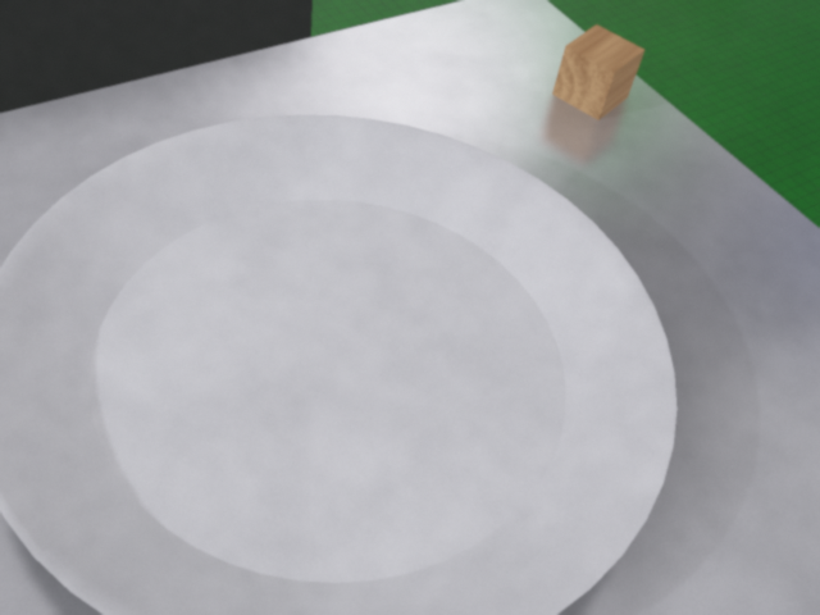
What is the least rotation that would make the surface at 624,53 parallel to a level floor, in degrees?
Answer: 1
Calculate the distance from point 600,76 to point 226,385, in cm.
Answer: 26.6
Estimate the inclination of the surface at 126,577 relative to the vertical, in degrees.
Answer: 62
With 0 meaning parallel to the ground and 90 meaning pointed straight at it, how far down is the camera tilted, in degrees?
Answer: 49
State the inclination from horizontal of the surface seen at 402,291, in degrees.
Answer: 0
